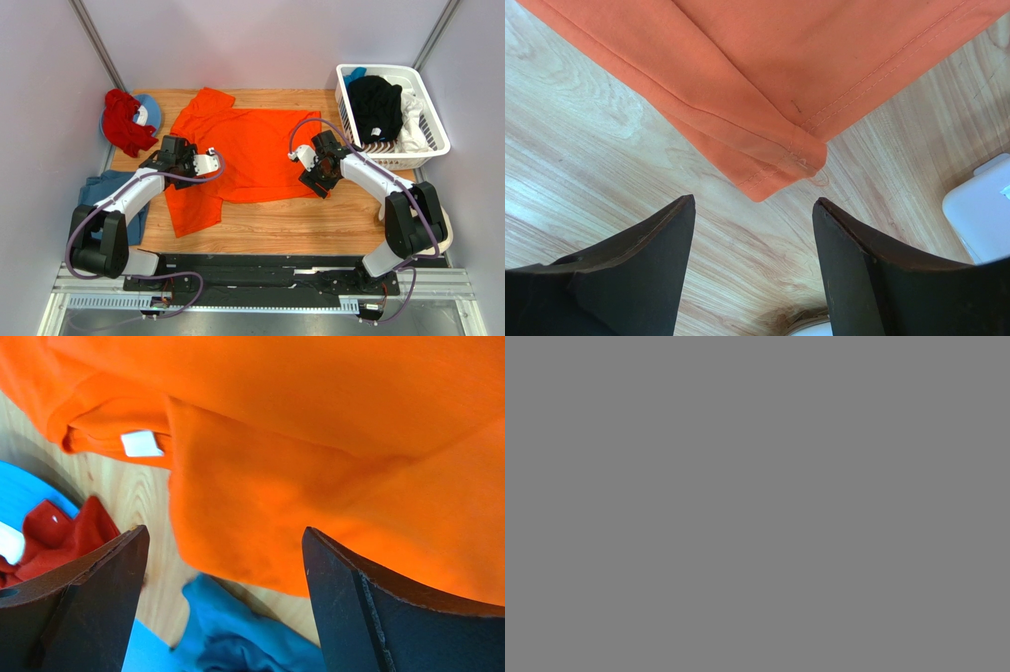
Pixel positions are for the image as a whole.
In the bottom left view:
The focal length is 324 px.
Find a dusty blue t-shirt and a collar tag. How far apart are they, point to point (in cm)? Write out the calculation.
Dusty blue t-shirt: pixel (241, 635), depth ≈ 26.9 cm
Collar tag: pixel (142, 444), depth ≈ 24.2 cm
Gap in the image plane ≈ 17.3 cm
Depth gap = 26.9 - 24.2 = 2.7 cm
Distance = √(gap in the image plane² + depth gap²) = √(17.3² + 2.7²) = 17.5 cm
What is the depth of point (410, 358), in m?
0.14
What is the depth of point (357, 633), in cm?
8.7
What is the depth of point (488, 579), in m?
0.17
